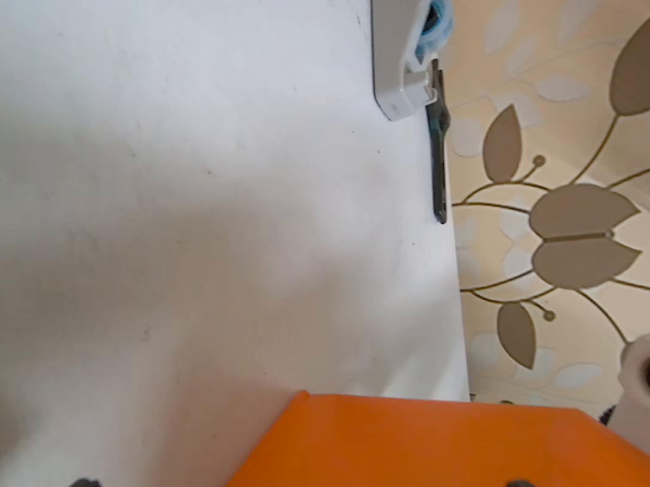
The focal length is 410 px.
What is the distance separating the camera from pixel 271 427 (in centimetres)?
19.6

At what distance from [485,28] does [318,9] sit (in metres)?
0.482

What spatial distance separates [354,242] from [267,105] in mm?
122

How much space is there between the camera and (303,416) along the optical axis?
0.198m

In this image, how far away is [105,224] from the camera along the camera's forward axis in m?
0.128

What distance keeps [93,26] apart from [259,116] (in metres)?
0.089

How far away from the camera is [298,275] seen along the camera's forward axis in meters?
0.230

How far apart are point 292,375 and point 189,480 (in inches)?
3.09

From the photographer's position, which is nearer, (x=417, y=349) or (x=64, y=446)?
(x=64, y=446)

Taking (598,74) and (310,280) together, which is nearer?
(310,280)

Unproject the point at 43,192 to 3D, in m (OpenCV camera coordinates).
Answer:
(-0.081, -0.013, 0.113)

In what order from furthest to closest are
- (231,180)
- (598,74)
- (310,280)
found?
(598,74), (310,280), (231,180)

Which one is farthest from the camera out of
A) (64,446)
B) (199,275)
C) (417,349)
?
(417,349)

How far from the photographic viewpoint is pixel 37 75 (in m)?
0.114

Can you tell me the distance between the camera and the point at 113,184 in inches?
5.21

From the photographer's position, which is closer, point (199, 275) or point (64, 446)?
point (64, 446)

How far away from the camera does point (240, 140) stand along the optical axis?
7.62 inches

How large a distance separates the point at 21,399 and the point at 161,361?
1.82 inches

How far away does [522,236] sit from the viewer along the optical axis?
67.5cm

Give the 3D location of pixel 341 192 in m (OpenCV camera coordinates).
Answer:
(0.010, -0.032, 0.291)

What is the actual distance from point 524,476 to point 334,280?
0.155m

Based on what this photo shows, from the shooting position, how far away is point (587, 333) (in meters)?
0.652

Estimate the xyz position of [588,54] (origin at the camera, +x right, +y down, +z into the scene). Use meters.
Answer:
(0.368, -0.247, 0.610)
